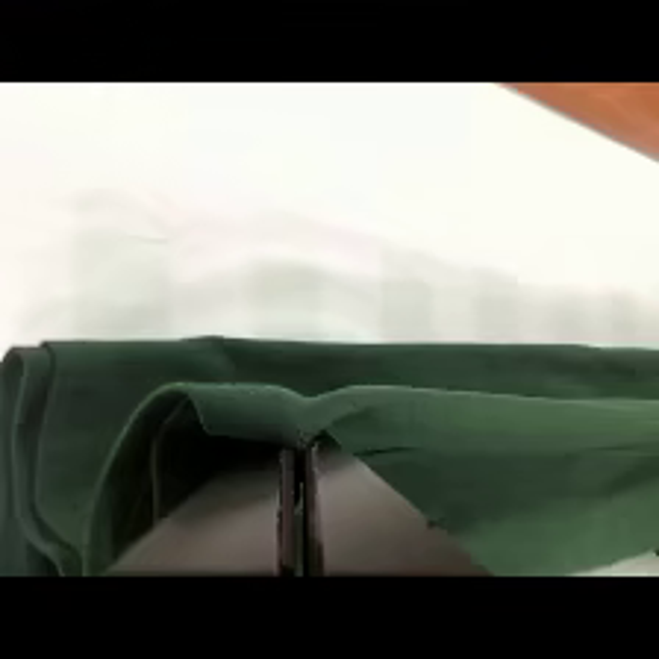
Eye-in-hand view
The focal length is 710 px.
Of the two, the surface at x=651, y=336 and the surface at x=39, y=180, the one nearest the camera is the surface at x=39, y=180.
Comparing the surface at x=210, y=145 and the surface at x=45, y=116, the more distant object is the surface at x=210, y=145.
The vector from the surface at x=39, y=180 to the surface at x=345, y=110 has a length of 15.5 centimetres.
The camera sees the surface at x=457, y=133 at a depth of 38.9 centimetres.
